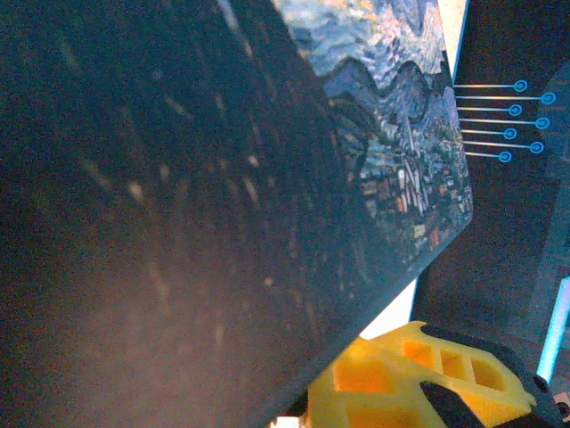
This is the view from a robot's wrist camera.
the spot at pixel (550, 206) ↔ the spot at pixel (435, 355) distance (inches) = 21.7
the spot at pixel (496, 212) to the spot at pixel (531, 156) dist (inches) = 4.0
farther object (the spot at pixel (435, 355) | the spot at pixel (531, 156)) = spot at pixel (531, 156)
the spot at pixel (502, 407) depth estimate (inches) = 4.2
est. distance the spot at pixel (500, 28) to the spot at pixel (502, 407) (inches) = 24.7
the spot at pixel (555, 24) depth from viewpoint (inches) = 20.1
the spot at pixel (550, 206) z distance from camera (inches) = 20.9
